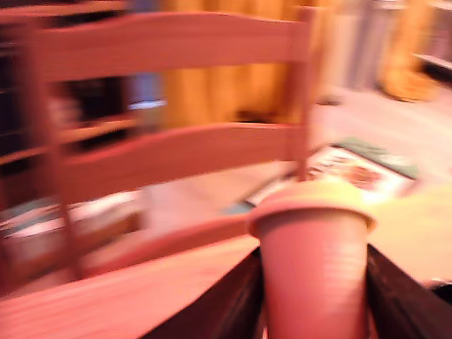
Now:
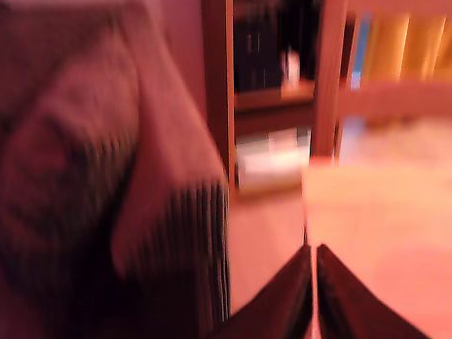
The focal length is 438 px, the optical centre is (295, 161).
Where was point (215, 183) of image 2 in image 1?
out of view
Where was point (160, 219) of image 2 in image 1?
out of view
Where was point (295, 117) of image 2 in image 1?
hidden
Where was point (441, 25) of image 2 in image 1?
hidden
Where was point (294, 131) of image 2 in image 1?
hidden
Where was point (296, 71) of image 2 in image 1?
[66, 114]
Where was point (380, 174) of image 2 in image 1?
[122, 289]
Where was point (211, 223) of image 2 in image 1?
out of view
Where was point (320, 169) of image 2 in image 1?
[34, 306]
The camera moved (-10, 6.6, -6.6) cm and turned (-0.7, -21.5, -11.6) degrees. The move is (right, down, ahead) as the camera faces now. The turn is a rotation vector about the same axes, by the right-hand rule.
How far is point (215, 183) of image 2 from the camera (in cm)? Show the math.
In image 1: out of view, so can't triangulate
Depth ≈ 63.2 cm
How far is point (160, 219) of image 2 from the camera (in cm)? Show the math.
In image 1: out of view, so can't triangulate
Depth ≈ 63.1 cm
